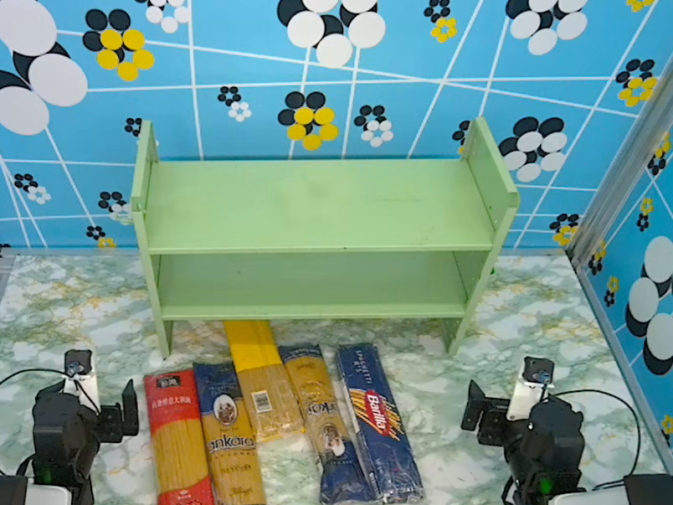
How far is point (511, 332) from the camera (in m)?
1.103
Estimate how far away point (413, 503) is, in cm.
89.6
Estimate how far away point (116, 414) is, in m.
0.847
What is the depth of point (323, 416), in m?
0.960
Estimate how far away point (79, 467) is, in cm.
76.3
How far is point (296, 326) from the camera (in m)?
1.115
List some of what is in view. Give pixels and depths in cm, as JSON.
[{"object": "green wooden shelf", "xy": [357, 240], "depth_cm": 85.9}]
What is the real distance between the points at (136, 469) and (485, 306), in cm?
68.9
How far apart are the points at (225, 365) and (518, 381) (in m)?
0.449
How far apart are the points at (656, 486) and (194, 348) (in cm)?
72.1
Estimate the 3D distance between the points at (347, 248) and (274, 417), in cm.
28.9
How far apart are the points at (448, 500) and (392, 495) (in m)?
0.096
